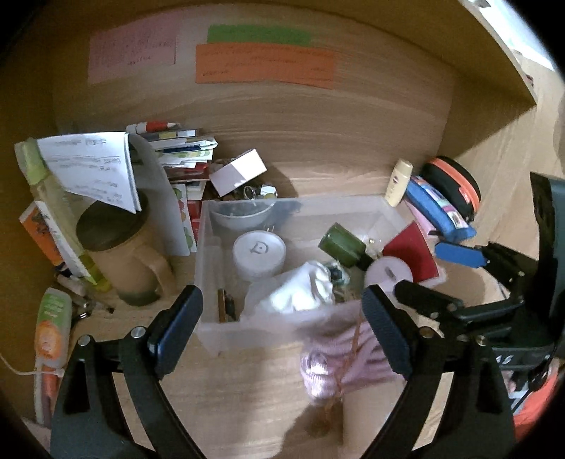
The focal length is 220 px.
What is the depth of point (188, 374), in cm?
20.2
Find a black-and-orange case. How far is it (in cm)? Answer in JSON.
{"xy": [455, 184], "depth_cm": 34.6}
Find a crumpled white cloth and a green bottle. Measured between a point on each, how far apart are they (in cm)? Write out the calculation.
Crumpled white cloth: pixel (299, 293), depth: about 22.6 cm
Green bottle: pixel (340, 244), depth: about 31.7 cm
Offset across the image: about 8.2 cm
Depth offset = 31.7 - 22.6 = 9.1 cm
Total distance = sqrt(offset across the image^2 + depth offset^2) = sqrt(8.2^2 + 9.1^2) = 12.2 cm
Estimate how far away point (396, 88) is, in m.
0.315
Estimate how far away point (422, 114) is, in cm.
36.6
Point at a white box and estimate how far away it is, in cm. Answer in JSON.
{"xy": [238, 171], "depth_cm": 30.9}
